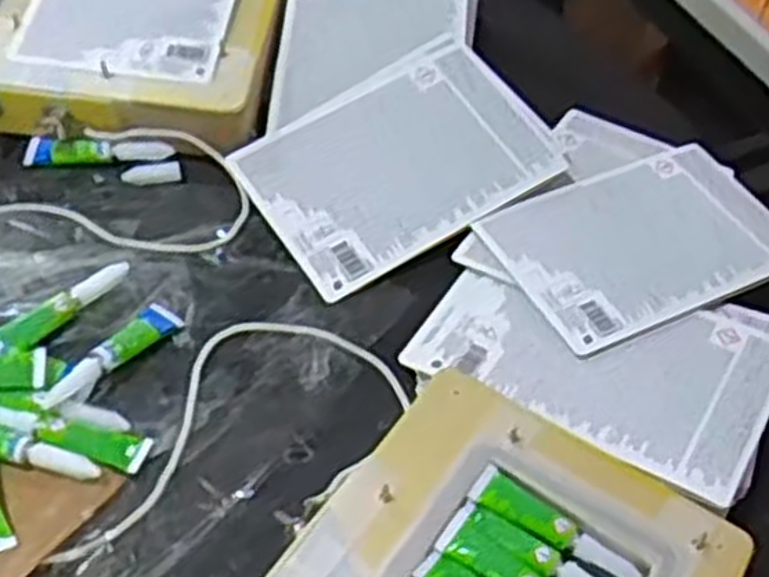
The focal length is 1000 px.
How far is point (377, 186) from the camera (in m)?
0.588
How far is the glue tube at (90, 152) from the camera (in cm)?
57.8
